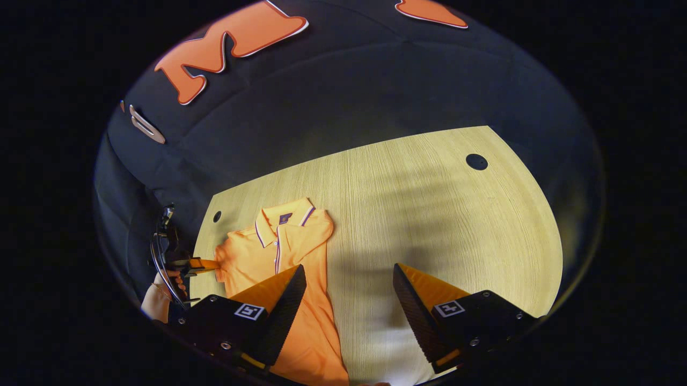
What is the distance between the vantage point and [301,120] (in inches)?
14.00

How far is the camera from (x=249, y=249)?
1.238 feet

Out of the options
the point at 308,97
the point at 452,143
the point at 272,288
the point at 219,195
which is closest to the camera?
the point at 272,288

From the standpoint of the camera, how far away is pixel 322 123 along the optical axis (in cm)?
37.2

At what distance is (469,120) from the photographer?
34.0cm

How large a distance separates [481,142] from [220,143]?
0.73m

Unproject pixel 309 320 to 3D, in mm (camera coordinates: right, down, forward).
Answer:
(-62, 250, 228)

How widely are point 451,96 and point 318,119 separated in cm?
32.5

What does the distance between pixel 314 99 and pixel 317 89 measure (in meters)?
0.03

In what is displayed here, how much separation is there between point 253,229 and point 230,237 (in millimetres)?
105

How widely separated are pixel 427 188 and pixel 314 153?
12.88 inches

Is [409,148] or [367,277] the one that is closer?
[367,277]

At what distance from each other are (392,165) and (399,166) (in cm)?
1.7

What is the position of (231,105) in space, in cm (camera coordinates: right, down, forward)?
(-25.5, -23.4, 27.2)

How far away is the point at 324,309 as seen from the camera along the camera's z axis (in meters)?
0.24

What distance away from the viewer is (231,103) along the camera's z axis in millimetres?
265

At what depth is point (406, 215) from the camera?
0.998ft

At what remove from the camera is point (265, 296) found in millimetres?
88

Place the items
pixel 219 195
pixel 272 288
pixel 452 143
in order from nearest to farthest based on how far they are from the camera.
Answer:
1. pixel 272 288
2. pixel 452 143
3. pixel 219 195

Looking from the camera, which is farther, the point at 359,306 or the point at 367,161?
the point at 367,161

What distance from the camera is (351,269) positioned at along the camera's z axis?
0.28 meters

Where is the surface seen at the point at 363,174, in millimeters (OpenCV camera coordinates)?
(45, -62, 402)
